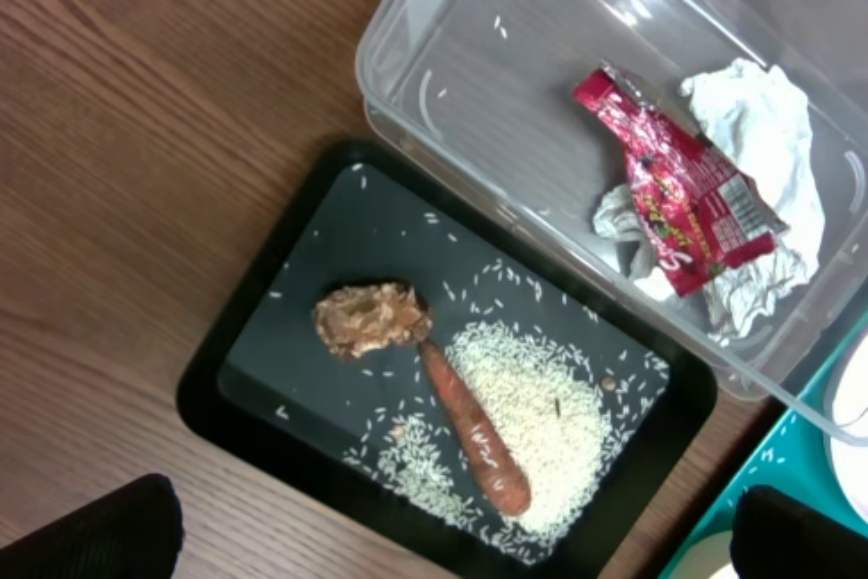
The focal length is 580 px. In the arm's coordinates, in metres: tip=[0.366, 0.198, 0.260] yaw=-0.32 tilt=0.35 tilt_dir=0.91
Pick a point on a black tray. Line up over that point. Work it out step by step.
Black tray: pixel (261, 370)
Going straight down, the gripper lands at: (408, 307)
Gap right in the image: about -0.089 m
Gap up in the image: about -0.040 m
Image right, in the arm's axes = (cos(yaw), sin(yaw)) = (cos(-0.32), sin(-0.32)) = (0.949, -0.315)
Image up, in the arm's axes = (-sin(yaw), cos(yaw)) = (0.315, 0.949)
Move = gap right * image right + gap up * image up = -0.089 * (0.949, -0.315) + (-0.040) * (0.315, 0.949) = (-0.097, -0.010) m
Target = tip + move = (0.366, 0.198) + (-0.097, -0.010) = (0.269, 0.188) m
Length of the move = sqrt((-0.097)^2 + (-0.010)^2) = 0.098 m
Lined up before the move (within 0.02 m)? 0.098 >= 0.02, so no
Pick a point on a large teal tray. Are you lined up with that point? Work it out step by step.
Large teal tray: pixel (788, 463)
Going straight down, the gripper lands at: (408, 307)
Gap right in the image: about 0.262 m
Gap up in the image: about -0.113 m
Image right, in the arm's axes = (cos(yaw), sin(yaw)) = (cos(-0.32), sin(-0.32)) = (0.949, -0.315)
Image up, in the arm's axes = (-sin(yaw), cos(yaw)) = (0.315, 0.949)
Move = gap right * image right + gap up * image up = 0.262 * (0.949, -0.315) + (-0.113) * (0.315, 0.949) = (0.213, -0.190) m
Target = tip + move = (0.366, 0.198) + (0.213, -0.190) = (0.579, 0.008) m
Length of the move = sqrt(0.213^2 + (-0.190)^2) = 0.285 m
Lined up (within 0.02 m)? 0.285 >= 0.02, so no
